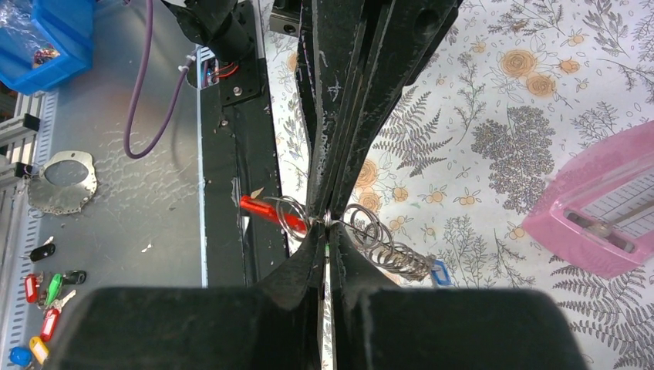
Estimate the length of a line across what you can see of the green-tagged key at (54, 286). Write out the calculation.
Physical size ≈ 4.8 cm
Edge pixels: (50, 304), (58, 273)
Size in pixels = √((58 − 50)² + (304 − 273)²) = 32 px
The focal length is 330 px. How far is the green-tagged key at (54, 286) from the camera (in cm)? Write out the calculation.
Depth = focal length × physical size ÷ size in pixels = 330 × 4.8 ÷ 32 = 49.5 cm
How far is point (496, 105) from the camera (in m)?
0.408
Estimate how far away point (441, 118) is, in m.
0.425
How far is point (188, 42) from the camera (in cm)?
60.4
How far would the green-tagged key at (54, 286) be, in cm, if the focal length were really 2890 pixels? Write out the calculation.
Depth = focal length × physical size ÷ size in pixels = 2890 × 4.8 ÷ 32 = 433.5 cm
